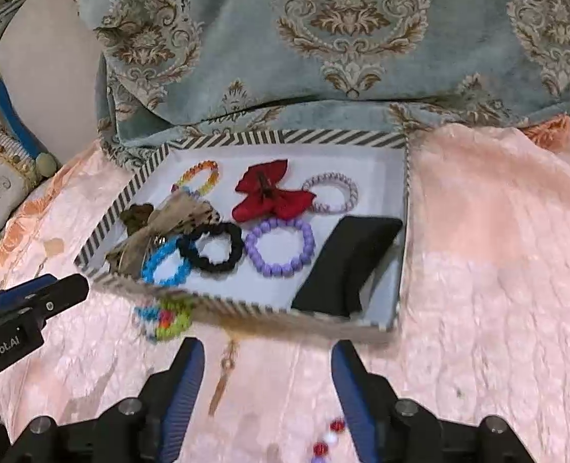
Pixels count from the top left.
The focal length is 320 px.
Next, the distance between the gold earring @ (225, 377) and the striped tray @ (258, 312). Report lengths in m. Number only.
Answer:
0.056
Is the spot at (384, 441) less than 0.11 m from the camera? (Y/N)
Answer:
Y.
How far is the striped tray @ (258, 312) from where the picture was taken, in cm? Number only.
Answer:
21.7
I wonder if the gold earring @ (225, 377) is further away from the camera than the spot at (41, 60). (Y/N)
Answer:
N.
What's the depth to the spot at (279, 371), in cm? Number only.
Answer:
20.7
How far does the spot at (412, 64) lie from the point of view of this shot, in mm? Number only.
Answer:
340
